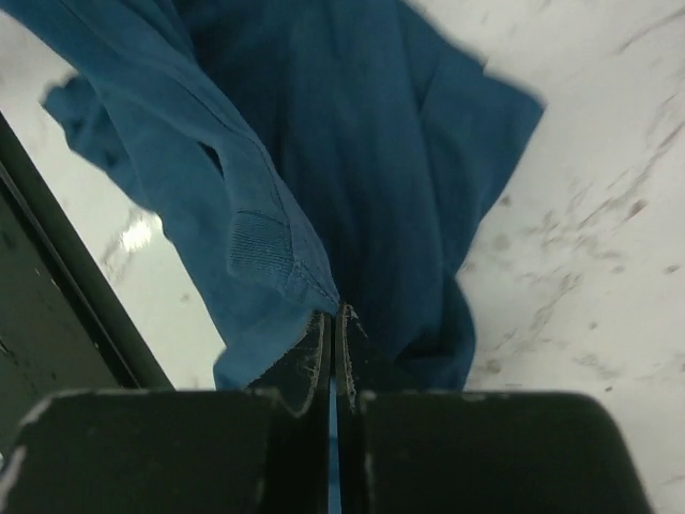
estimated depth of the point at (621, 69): 31.3 centimetres
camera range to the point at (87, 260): 33.5 centimetres
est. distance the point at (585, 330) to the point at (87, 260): 40.0 centimetres
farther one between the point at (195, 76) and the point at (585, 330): The point at (585, 330)
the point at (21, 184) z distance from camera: 33.4 centimetres
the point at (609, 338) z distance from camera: 32.4 centimetres
